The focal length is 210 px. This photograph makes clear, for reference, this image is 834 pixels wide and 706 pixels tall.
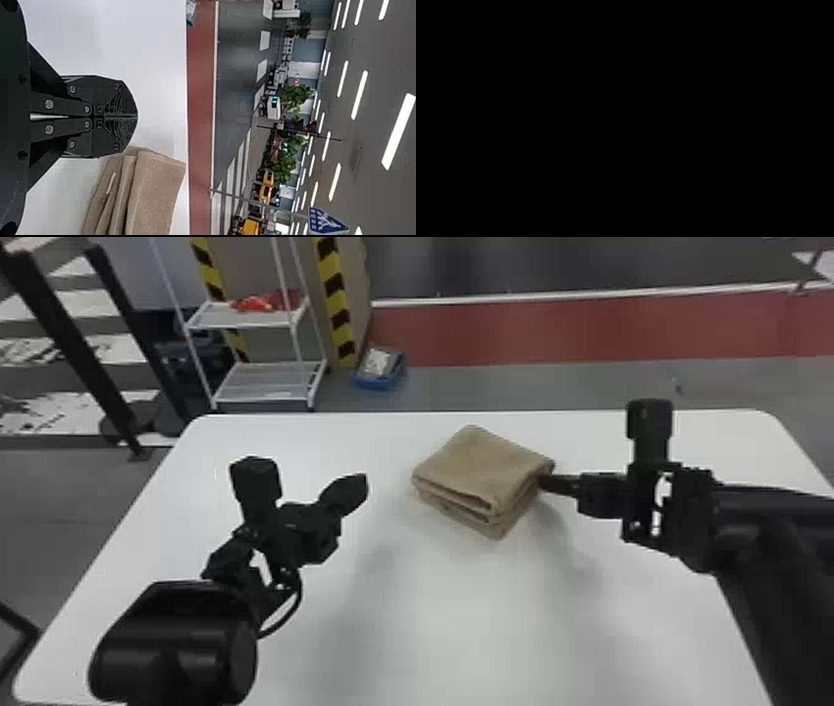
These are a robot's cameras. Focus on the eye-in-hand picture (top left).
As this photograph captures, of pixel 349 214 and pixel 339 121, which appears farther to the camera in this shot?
pixel 339 121

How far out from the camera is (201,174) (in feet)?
10.950

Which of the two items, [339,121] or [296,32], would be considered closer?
[339,121]

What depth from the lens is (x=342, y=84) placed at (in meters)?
7.304

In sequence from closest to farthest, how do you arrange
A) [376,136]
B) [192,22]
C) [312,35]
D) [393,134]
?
[192,22] → [393,134] → [376,136] → [312,35]

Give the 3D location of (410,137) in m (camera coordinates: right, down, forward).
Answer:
(2.857, 0.297, 2.971)

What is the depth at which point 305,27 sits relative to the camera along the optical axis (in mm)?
12287

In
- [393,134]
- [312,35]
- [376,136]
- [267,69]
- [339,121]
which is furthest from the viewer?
[312,35]

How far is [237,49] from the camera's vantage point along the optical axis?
4.060 m

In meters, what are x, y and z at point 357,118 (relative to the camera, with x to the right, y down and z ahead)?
(3.797, 0.035, 5.348)

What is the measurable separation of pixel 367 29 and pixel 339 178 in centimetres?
415.1

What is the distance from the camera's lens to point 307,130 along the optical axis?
622.4 cm

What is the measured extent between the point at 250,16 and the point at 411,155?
375.8 cm

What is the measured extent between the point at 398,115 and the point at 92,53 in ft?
14.880

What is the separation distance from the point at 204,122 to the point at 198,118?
0.246 m

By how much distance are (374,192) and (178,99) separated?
471.1cm

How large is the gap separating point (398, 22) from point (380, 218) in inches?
141.59

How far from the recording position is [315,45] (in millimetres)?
12534

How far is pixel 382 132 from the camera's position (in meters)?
3.869

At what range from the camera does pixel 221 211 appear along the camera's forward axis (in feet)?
15.312

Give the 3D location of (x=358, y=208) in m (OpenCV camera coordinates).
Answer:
(3.083, 1.880, 4.307)

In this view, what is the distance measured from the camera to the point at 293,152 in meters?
12.139

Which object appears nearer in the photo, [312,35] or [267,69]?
[267,69]
